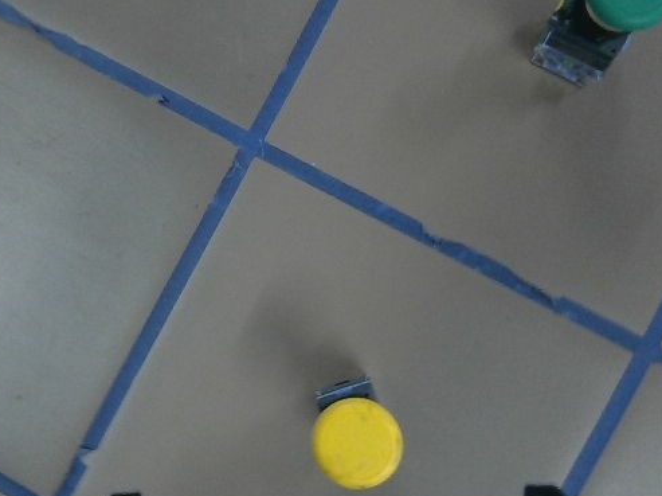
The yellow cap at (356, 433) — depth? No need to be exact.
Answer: Estimated at 27 centimetres.
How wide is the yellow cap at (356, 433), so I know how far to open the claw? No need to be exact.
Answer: Looks like 4 centimetres.
